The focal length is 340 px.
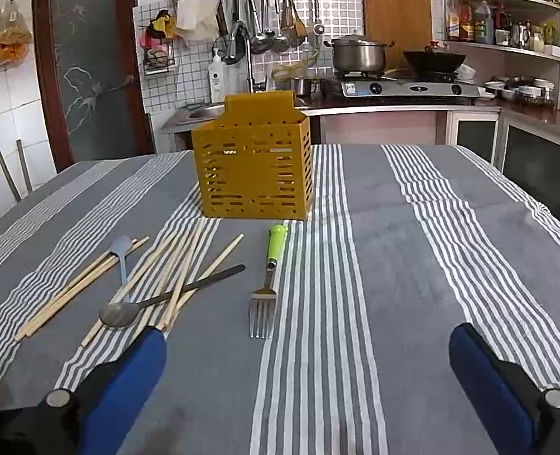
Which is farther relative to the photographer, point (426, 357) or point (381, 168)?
point (381, 168)

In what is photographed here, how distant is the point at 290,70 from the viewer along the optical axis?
63.00 inches

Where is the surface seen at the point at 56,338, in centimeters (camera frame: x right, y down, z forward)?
(-22.6, 11.0, 27.8)

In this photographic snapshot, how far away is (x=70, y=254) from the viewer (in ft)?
1.378

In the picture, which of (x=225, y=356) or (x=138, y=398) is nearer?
(x=138, y=398)

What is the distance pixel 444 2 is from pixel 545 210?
1830 millimetres

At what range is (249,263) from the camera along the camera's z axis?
1.225 feet

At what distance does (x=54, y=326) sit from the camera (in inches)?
11.53

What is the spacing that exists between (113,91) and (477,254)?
1820 mm

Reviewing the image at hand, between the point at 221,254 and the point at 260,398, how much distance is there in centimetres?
20.0

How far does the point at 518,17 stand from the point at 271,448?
2.257m

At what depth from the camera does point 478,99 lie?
4.597ft

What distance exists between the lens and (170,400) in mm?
220

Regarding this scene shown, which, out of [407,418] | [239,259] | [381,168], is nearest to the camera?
[407,418]

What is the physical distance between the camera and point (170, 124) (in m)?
1.204

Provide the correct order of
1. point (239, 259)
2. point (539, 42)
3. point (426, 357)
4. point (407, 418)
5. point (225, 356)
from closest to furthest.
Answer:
point (407, 418), point (426, 357), point (225, 356), point (239, 259), point (539, 42)

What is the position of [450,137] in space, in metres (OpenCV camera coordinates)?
(0.739, -0.396, 1.337)

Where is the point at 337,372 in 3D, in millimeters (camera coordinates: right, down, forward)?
(41, 106, 234)

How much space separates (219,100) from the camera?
5.235 ft

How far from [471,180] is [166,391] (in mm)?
532

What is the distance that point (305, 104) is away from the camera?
4.303ft

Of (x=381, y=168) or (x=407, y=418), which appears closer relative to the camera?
(x=407, y=418)

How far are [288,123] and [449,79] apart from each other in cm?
132.7
